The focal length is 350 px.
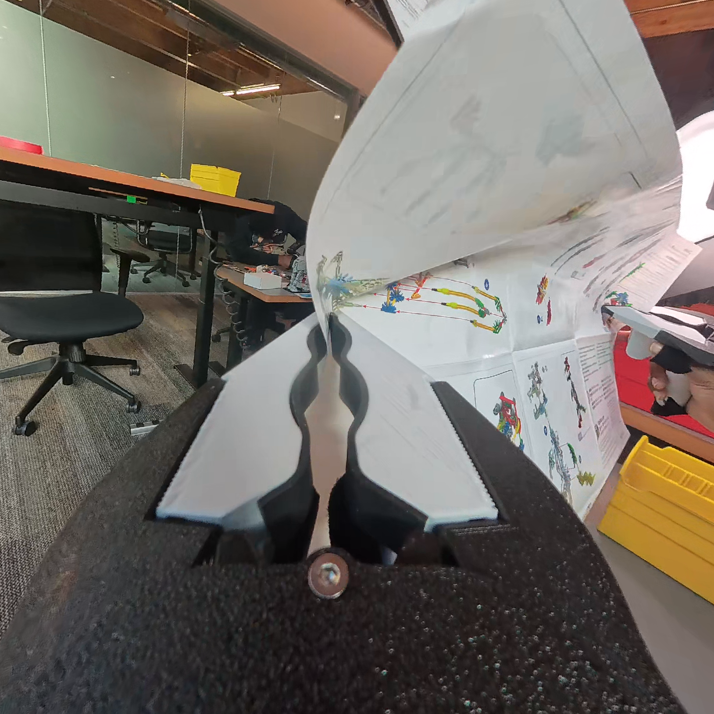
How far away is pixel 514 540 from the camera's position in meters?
0.063

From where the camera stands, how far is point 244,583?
1.99 inches

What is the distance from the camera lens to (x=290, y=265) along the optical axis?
2.179 metres

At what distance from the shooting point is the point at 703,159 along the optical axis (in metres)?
0.376

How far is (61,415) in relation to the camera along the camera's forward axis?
1451 mm

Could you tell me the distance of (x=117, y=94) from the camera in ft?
8.316

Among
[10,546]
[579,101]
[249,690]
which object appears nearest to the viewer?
[249,690]

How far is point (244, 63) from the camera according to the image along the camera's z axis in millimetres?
3059

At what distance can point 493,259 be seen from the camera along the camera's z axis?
22.9 centimetres

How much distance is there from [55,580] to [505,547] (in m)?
0.072

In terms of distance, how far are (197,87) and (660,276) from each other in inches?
146.09

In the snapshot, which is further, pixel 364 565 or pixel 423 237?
pixel 423 237

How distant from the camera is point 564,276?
0.301 metres

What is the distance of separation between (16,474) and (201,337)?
2.913ft

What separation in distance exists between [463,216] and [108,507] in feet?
0.553

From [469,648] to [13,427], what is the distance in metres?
1.828

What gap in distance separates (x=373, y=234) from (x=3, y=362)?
2.410 meters

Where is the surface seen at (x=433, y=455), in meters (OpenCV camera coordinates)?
(0.016, 0.021, 0.077)

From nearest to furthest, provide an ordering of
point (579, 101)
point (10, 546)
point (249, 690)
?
point (249, 690) < point (579, 101) < point (10, 546)

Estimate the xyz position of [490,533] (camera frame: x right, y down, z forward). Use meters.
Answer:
(0.023, 0.031, 0.064)

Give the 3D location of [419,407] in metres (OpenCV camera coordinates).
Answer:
(0.015, 0.012, 0.090)

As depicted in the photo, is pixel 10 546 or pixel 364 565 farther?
pixel 10 546
